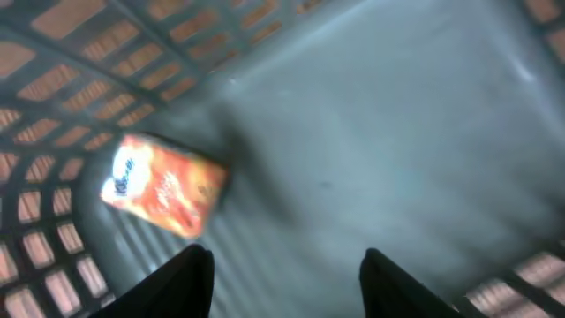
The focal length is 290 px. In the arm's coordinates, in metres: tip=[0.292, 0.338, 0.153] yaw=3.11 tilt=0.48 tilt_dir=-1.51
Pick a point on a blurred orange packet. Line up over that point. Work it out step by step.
Blurred orange packet: pixel (163, 195)
Spot straight below the gripper: (289, 207)
Offset right in the picture ≈ -0.084 m
Offset up in the picture ≈ 0.010 m
Picture right, in the arm's axes = (cos(yaw), sin(yaw)) = (cos(3.11), sin(3.11)) = (-1.000, 0.032)
Picture up, in the arm's axes = (-sin(yaw), cos(yaw)) = (-0.032, -1.000)
Move = offset right × picture right + offset up × picture up = -0.084 × (-1.000, 0.032) + 0.010 × (-0.032, -1.000) = (0.084, -0.013) m
Goal = tip + move = (0.292, 0.338) + (0.084, -0.013) = (0.376, 0.325) m
Length of the move = √(0.084² + (-0.013)²) = 0.085 m
Lined up to begin with (within 0.02 m)? 0.085 ≥ 0.02, so no
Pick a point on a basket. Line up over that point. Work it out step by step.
Basket: pixel (397, 133)
Spot straight below the gripper: (289, 207)
Offset right in the picture ≈ 0.081 m
Offset up in the picture ≈ 0.058 m
Picture right, in the arm's axes = (cos(yaw), sin(yaw)) = (cos(3.11), sin(3.11)) = (-1.000, 0.032)
Picture up, in the arm's axes = (-sin(yaw), cos(yaw)) = (-0.032, -1.000)
Move = offset right × picture right + offset up × picture up = 0.081 × (-1.000, 0.032) + 0.058 × (-0.032, -1.000) = (-0.083, -0.055) m
Goal = tip + move = (0.292, 0.338) + (-0.083, -0.055) = (0.209, 0.283) m
Length of the move = √((-0.083)² + (-0.055)²) = 0.100 m
Lined up to begin with (within 0.02 m)? 0.100 ≥ 0.02, so no
